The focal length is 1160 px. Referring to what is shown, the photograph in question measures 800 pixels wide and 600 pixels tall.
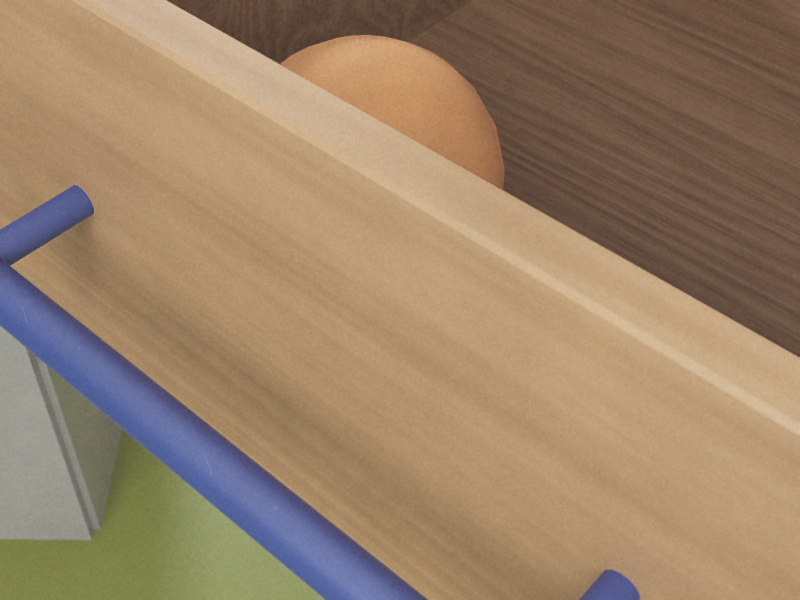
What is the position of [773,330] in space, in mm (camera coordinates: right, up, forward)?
(103, -8, 321)

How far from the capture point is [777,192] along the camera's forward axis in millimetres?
361

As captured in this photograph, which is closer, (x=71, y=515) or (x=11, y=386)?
(x=11, y=386)

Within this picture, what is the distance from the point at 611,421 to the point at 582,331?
0.017m

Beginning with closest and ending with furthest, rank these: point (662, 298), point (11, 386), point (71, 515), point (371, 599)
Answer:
point (662, 298)
point (371, 599)
point (11, 386)
point (71, 515)

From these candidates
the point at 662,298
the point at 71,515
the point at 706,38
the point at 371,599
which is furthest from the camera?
the point at 71,515

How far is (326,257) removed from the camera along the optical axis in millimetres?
207

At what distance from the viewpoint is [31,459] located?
0.551m

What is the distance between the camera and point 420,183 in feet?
0.596

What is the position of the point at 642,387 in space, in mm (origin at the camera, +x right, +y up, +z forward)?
(35, -13, 166)

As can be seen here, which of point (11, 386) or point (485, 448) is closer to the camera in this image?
point (485, 448)

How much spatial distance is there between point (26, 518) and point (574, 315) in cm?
48.4

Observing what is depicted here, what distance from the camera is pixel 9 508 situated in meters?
0.582

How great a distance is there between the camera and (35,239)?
0.845 ft

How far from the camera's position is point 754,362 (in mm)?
157

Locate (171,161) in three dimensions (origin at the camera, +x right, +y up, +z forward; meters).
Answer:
(-0.045, 0.027, 0.227)

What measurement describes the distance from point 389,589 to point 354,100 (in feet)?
0.411

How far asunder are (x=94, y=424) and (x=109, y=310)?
31.3 centimetres

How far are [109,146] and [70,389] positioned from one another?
329mm

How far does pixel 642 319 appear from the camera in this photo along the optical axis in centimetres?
16.2

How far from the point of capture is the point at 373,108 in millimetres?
274

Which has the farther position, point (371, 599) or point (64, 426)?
point (64, 426)
